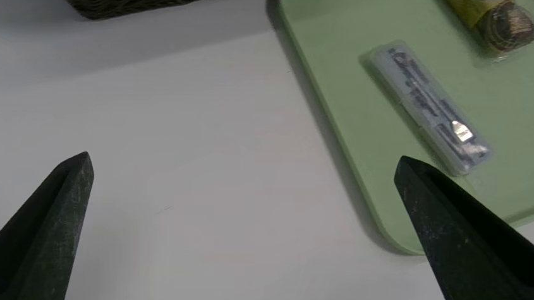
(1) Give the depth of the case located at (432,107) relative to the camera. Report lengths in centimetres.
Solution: I'd estimate 33.2 centimetres.
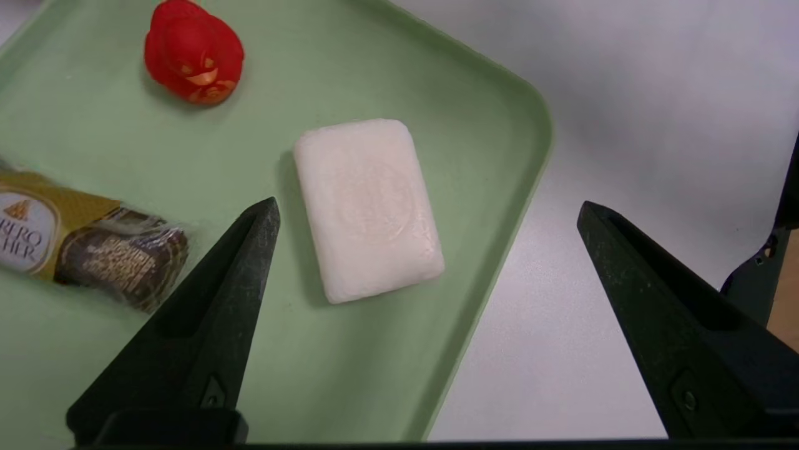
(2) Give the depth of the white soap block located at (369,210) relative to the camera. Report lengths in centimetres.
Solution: I'd estimate 18.9 centimetres.
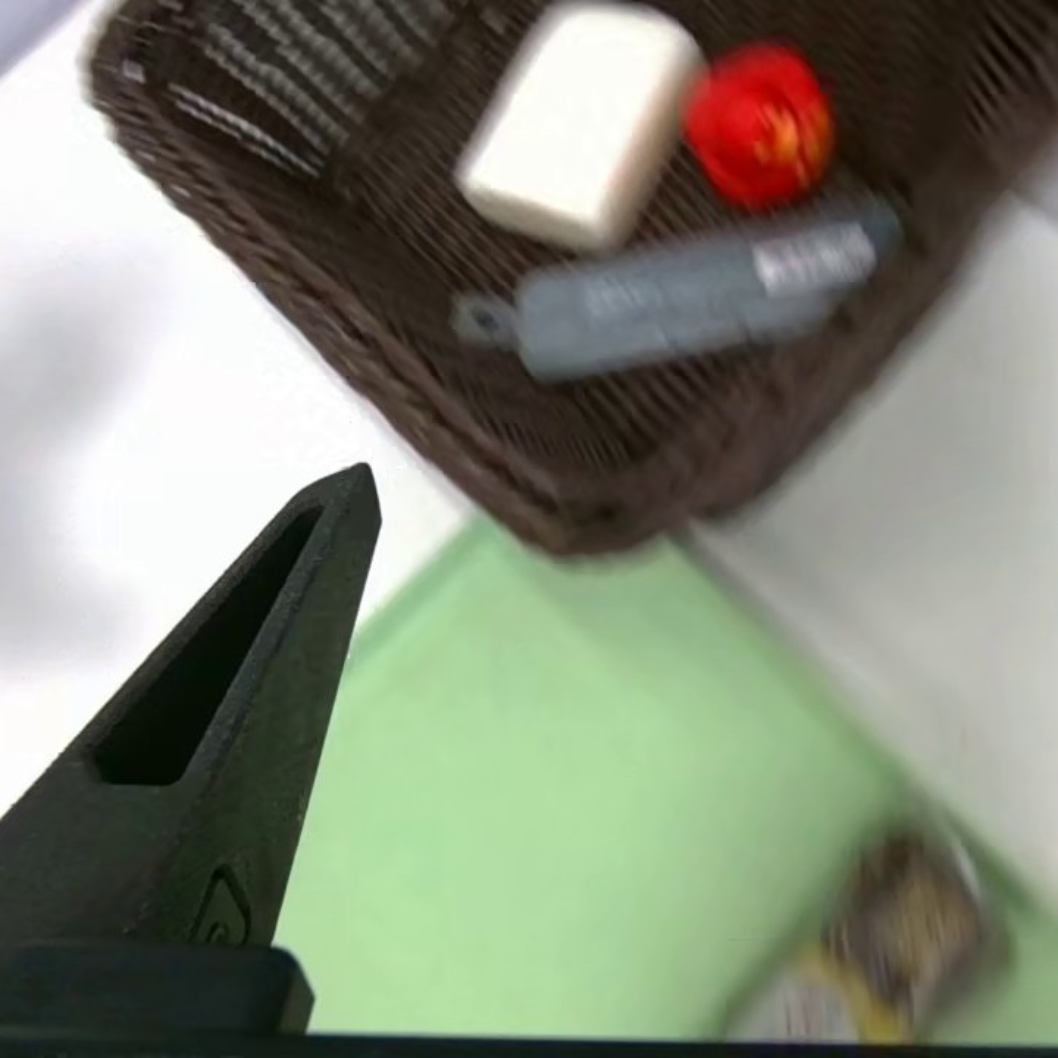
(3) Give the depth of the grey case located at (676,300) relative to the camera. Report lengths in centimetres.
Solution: I'd estimate 30.3 centimetres.
